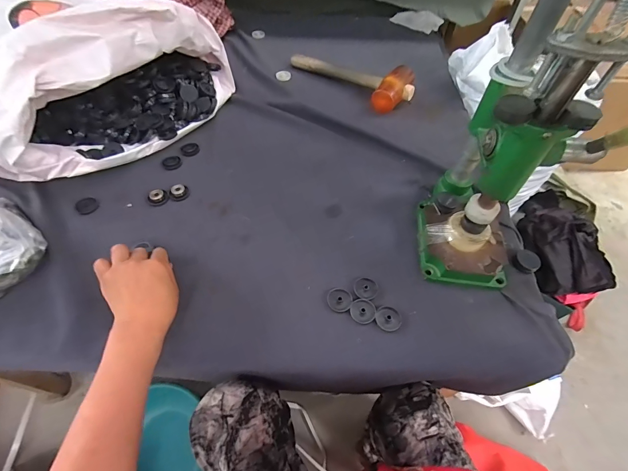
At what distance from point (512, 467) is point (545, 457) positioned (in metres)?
0.155

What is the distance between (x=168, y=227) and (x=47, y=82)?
251 millimetres

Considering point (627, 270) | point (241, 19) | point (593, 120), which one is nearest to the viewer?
point (593, 120)

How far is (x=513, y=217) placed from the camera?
1.003 meters

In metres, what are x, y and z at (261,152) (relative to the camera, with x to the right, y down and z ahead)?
(-0.098, -0.157, 0.607)

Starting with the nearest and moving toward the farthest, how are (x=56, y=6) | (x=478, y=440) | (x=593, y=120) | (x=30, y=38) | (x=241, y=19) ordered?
(x=593, y=120), (x=30, y=38), (x=56, y=6), (x=478, y=440), (x=241, y=19)

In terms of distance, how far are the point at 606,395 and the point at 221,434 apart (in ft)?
3.261

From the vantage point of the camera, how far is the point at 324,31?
0.931 meters

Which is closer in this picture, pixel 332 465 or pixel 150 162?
pixel 150 162

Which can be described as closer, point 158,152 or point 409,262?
point 409,262

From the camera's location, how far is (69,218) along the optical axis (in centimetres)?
50.9

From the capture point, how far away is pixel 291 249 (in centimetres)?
49.0

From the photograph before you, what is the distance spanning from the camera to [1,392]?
0.802 metres

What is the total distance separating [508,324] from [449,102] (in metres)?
0.508

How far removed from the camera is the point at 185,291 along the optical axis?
0.435m

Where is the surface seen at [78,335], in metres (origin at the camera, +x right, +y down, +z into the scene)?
(-0.302, 0.128, 0.416)

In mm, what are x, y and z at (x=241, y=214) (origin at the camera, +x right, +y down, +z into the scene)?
(-120, -35, 534)

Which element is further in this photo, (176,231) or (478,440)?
(478,440)

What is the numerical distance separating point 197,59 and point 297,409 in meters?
0.824

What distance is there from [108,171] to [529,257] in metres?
0.700

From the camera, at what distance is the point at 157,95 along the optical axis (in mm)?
608

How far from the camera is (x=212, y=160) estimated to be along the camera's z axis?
59.7cm

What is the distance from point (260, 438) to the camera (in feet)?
1.229
